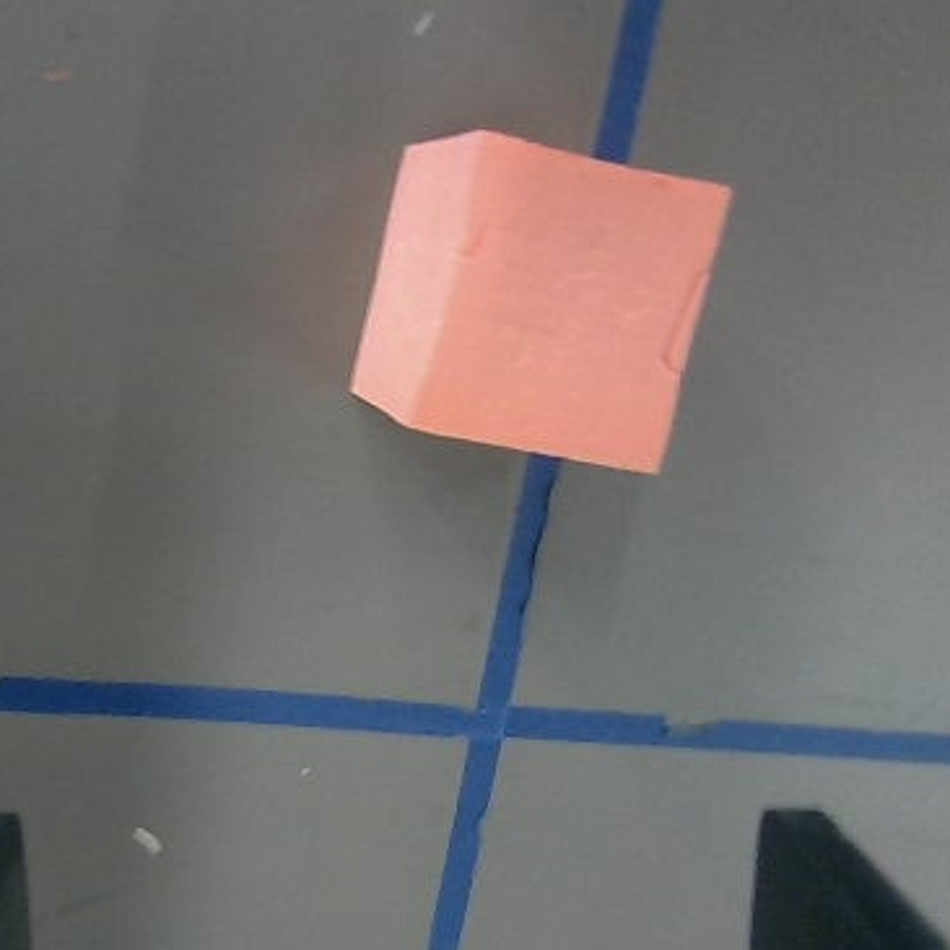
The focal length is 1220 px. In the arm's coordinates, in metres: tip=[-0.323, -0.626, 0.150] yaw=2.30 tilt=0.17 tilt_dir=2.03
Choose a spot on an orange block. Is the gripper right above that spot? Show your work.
Orange block: pixel (546, 273)
Spot straight below the gripper: (248, 542)
Error right in the image ~ 0.059 m
Error up in the image ~ 0.069 m
Image right, in the arm's axes = (cos(yaw), sin(yaw)) = (cos(2.30), sin(2.30)) = (-0.666, 0.746)
Image up, in the arm's axes = (-sin(yaw), cos(yaw)) = (-0.746, -0.666)
Move = error right * image right + error up * image up = 0.059 * (-0.666, 0.746) + 0.069 * (-0.746, -0.666) = (-0.091, -0.002) m
Target = tip + move = (-0.323, -0.626) + (-0.091, -0.002) = (-0.414, -0.628) m
Length of the move = sqrt((-0.091)**2 + (-0.002)**2) = 0.091 m
Lined up (within 0.02 m)? 0.091 >= 0.02, so no
